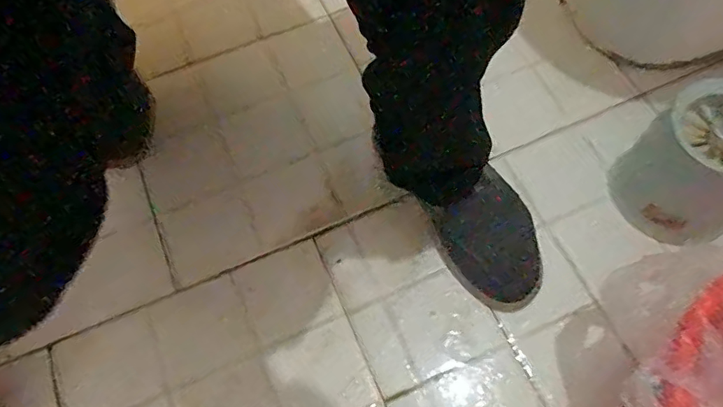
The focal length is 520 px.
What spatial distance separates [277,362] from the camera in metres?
0.532

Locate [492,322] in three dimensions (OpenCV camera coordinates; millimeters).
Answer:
(140, 127, 536)

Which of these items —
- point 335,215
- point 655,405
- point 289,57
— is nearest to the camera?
point 655,405

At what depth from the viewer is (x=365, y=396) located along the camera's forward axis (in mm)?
515

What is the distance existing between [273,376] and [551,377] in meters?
0.286

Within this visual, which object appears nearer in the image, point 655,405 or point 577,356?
point 655,405

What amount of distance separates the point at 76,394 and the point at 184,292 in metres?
0.144

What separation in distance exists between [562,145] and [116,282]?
0.562 metres

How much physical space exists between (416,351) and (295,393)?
0.431 feet

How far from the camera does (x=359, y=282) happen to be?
56.8cm

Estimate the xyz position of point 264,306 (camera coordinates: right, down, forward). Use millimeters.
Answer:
(-105, 113, 564)

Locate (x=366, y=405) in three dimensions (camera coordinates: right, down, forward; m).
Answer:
(0.006, 0.204, 0.511)

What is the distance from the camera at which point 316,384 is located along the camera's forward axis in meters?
0.522

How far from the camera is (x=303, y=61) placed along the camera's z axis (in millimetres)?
705

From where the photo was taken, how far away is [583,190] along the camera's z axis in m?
0.621

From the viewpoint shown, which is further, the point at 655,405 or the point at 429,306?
the point at 429,306

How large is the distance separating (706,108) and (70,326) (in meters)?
0.696

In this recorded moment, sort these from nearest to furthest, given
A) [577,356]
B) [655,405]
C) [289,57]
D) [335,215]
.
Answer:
[655,405] → [577,356] → [335,215] → [289,57]

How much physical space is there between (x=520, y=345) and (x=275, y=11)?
1.829 ft

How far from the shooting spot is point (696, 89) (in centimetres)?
50.8

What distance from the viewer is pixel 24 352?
0.542 metres

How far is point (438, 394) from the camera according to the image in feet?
1.693

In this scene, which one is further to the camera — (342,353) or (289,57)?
(289,57)
